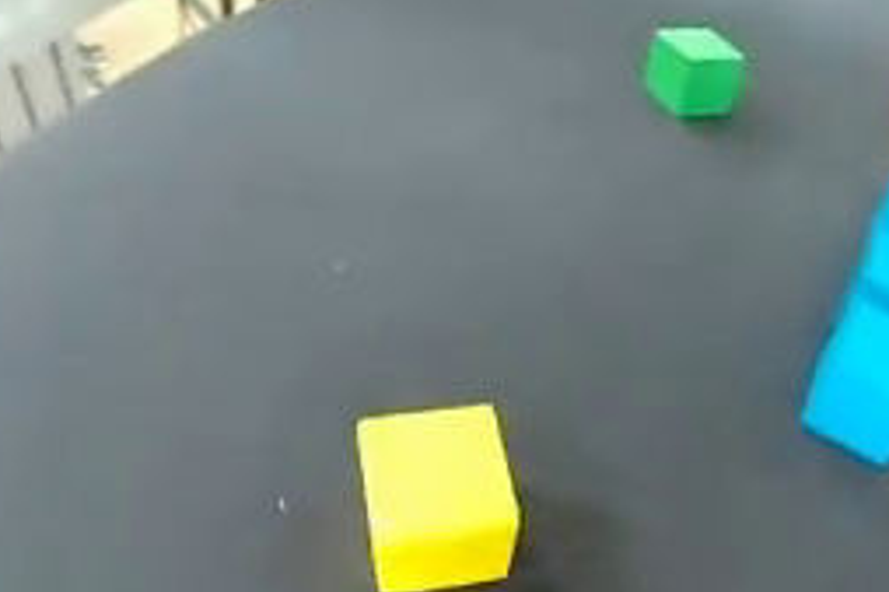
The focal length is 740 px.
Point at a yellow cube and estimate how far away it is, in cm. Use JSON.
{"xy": [435, 467], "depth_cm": 15.1}
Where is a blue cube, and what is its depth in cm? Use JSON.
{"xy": [869, 401], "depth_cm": 18.7}
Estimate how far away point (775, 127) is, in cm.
30.7
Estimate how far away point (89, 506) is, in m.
0.17
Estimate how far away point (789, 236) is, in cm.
25.8
